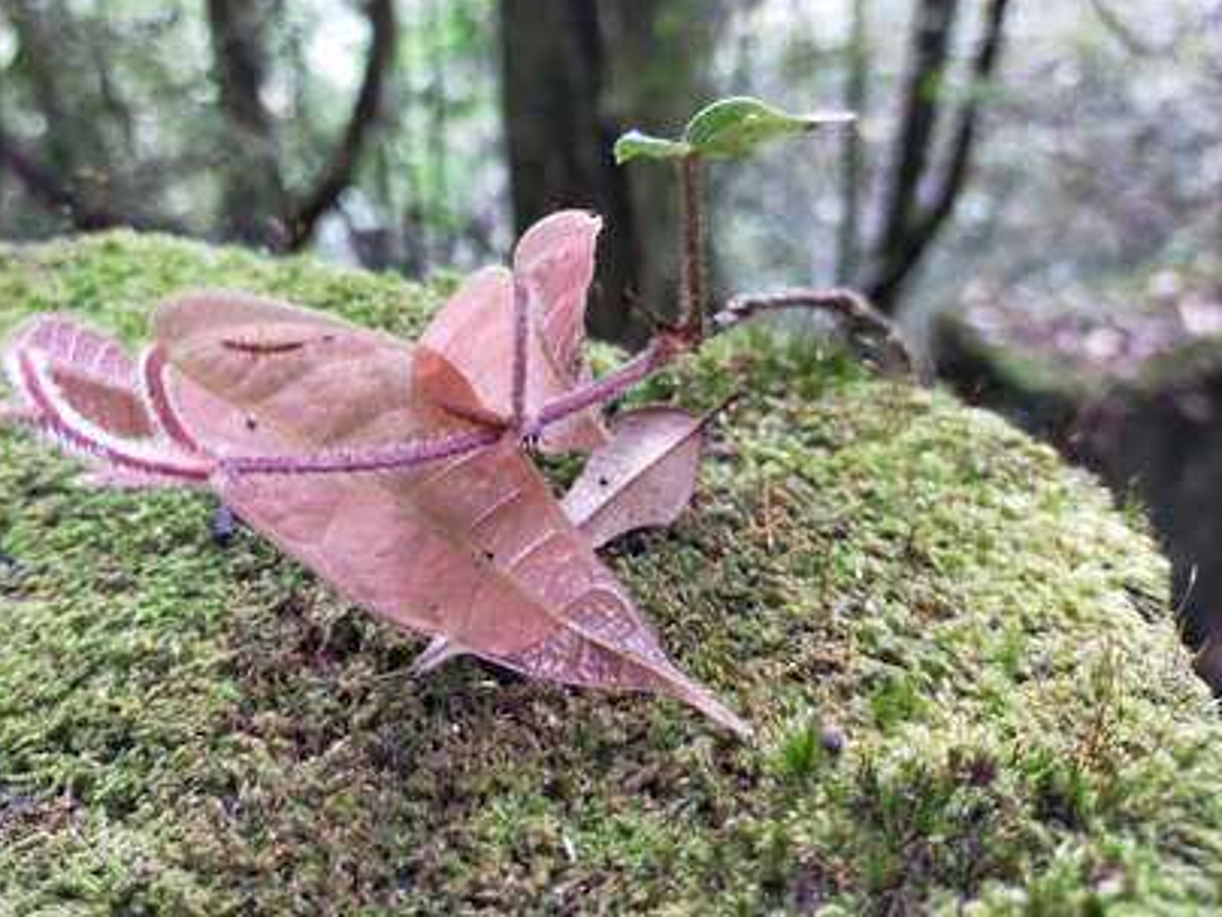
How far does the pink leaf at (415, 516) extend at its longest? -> 4.4 inches
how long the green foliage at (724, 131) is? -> 1.5 inches
